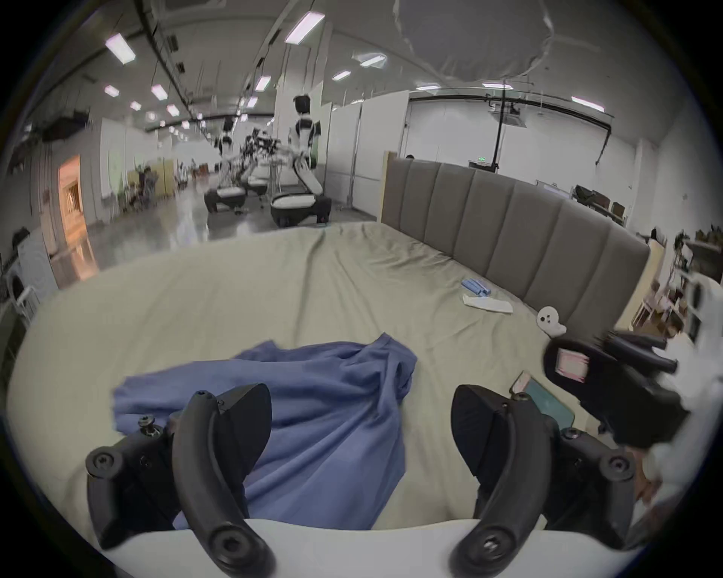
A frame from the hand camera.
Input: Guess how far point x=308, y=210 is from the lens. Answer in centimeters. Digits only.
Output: 218.4
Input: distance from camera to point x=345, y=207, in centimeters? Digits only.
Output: 322.8
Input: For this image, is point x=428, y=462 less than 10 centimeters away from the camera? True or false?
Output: false
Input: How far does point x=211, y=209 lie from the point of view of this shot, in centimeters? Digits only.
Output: 271.7
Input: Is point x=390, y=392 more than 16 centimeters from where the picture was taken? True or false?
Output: true
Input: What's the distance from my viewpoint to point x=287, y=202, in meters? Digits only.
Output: 2.101
